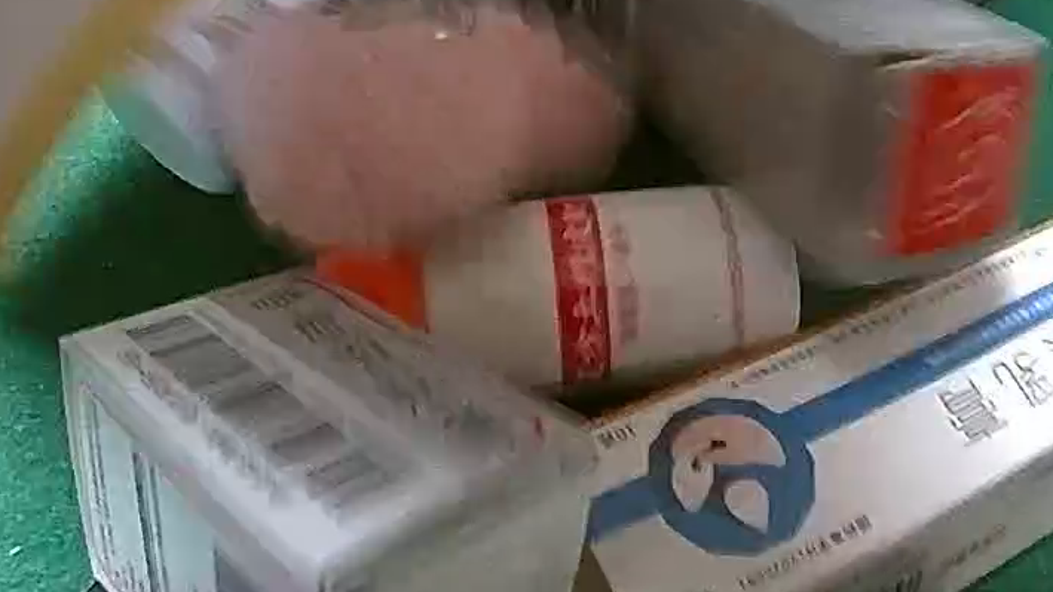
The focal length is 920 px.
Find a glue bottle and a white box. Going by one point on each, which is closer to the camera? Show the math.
Glue bottle: pixel (574, 291), depth ~ 11.0 cm
White box: pixel (327, 512), depth ~ 7.1 cm
Comparison: 7.1 < 11.0
Answer: white box
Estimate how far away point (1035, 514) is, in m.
0.112
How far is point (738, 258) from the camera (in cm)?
11.3
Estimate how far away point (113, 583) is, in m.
0.096
